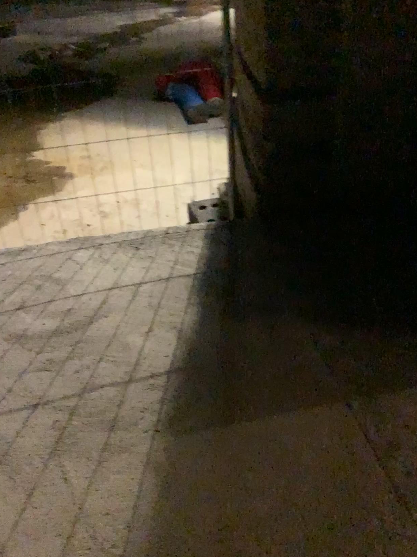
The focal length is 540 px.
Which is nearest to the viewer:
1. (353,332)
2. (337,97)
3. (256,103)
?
(353,332)

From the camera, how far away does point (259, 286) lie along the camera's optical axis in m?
2.36

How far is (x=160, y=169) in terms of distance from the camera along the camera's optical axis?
4407 millimetres

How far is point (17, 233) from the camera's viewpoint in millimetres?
3637

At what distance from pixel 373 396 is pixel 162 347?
2.56 feet

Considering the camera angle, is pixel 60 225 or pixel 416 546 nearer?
pixel 416 546

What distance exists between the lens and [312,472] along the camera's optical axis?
5.04ft

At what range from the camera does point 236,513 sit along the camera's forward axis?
146cm

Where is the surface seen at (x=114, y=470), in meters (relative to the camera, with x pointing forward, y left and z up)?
(1.62, 0.28, -0.57)

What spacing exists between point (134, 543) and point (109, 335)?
35.2 inches

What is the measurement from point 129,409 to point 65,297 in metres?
0.79

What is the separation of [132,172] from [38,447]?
9.88 feet

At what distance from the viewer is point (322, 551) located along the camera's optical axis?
53.3 inches

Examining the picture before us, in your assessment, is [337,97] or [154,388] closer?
[154,388]

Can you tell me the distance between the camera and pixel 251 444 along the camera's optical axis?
164 cm

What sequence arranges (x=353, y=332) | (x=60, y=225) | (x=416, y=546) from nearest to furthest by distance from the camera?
(x=416, y=546), (x=353, y=332), (x=60, y=225)

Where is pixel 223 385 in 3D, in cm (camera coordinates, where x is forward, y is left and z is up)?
(186, -5, -37)

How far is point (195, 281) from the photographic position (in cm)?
244

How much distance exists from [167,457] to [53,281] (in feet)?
3.94

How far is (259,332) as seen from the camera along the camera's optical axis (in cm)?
208

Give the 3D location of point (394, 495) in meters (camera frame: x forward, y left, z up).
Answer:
(1.45, -0.49, -0.58)

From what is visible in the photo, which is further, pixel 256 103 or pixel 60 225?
pixel 60 225

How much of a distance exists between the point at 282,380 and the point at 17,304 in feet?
4.10
